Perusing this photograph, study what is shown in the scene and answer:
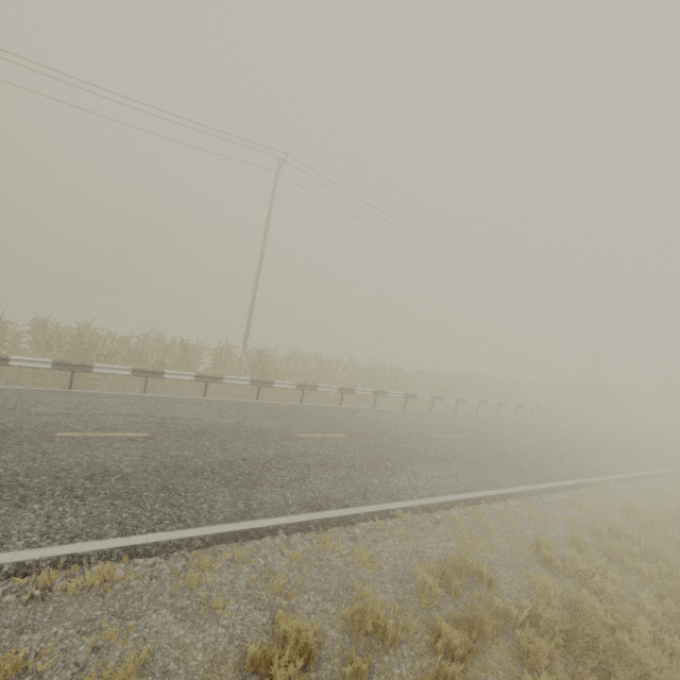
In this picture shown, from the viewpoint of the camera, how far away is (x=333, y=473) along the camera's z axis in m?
8.54

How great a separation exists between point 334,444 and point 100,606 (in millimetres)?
6734

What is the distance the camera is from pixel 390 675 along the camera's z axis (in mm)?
4133

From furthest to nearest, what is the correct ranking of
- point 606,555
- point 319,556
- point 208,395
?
point 208,395
point 606,555
point 319,556

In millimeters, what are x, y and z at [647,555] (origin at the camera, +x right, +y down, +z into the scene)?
(7598, 5315, 8398)

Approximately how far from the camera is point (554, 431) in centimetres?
1953

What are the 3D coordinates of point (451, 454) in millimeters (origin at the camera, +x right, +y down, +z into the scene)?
(3865, 3976, 11836)

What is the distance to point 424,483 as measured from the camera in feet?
30.1

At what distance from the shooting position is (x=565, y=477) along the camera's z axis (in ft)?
40.4

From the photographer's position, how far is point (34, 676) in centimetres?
337

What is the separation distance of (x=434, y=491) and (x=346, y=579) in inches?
163

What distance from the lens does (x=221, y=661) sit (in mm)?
3873

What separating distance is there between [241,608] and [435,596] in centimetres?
308

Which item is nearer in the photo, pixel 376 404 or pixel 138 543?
pixel 138 543

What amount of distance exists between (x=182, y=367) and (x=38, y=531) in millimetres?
10907

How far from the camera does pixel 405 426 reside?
45.9 ft

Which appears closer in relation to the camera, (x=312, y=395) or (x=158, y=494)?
(x=158, y=494)

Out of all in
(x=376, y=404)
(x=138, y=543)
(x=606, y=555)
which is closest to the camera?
(x=138, y=543)

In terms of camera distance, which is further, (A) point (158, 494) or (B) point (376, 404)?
(B) point (376, 404)

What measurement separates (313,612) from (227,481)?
10.5ft
